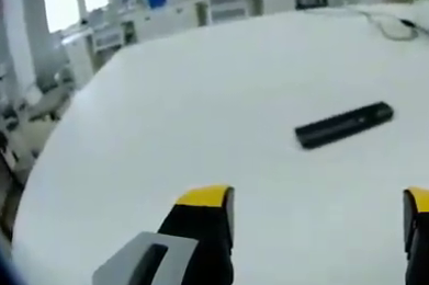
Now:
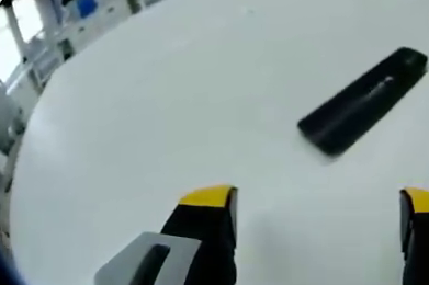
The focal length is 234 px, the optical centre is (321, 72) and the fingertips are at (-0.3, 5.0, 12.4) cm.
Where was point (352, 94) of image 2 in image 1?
[336, 120]
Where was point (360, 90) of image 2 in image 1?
[341, 120]
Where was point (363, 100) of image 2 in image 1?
[338, 127]
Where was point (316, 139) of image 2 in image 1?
[301, 139]
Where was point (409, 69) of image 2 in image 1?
[376, 118]
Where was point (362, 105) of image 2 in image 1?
[337, 131]
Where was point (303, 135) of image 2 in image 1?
[297, 138]
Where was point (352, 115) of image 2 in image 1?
[329, 135]
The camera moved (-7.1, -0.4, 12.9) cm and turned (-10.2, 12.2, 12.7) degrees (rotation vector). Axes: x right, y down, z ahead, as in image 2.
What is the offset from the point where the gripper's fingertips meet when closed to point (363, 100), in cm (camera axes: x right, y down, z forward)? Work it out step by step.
In image 1: (338, 127)
Lens distortion: small
With the camera's turn undone = (338, 127) rotated by (10.2, -12.2, -12.7) degrees = (295, 85)
Parallax in x = 295 - 363 = -68 px
Pixels from centre = 295 - 321 = -26 px
Depth = (focal length * move right - pixels from centre * move ahead) / parallax = (234 * (-7.1) - (-26) * 12.9) / (-68) = (-1661.4 - (-335.4)) / (-68) = -1326 / (-68) = 19.5 cm
Right of the camera = (x - centre x) * depth / focal length = (363 - 321) * 19.5 / 234 = 3.5 cm
Down from the camera = (y - centre y) * depth / focal length = (100 - 72) * 19.5 / 234 = 2.3 cm
Offset = (right, down, depth) - fingertips = (3.5, 2.3, 19.5) - (-0.3, 5.0, 12.4) = (3.8, -2.7, 7.1) cm
Between the fingers? no
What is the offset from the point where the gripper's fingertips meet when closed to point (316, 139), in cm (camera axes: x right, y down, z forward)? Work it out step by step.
In image 1: (301, 139)
Lens distortion: small
With the camera's turn undone = (301, 139) rotated by (10.2, -12.2, -12.7) degrees = (262, 106)
Parallax in x = 262 - 316 = -54 px
Pixels from centre = 262 - 321 = -59 px
Depth = (focal length * move right - pixels from centre * move ahead) / parallax = (234 * (-7.1) - (-59) * 12.9) / (-54) = (-1661.4 - (-761.1)) / (-54) = -900.3 / (-54) = 16.7 cm
Right of the camera: about -0.4 cm
Down from the camera: about 4.9 cm
Offset = (right, down, depth) - fingertips = (-0.4, 4.9, 16.7) - (-0.3, 5.0, 12.4) = (-0.1, -0.1, 4.3) cm
Between the fingers? no
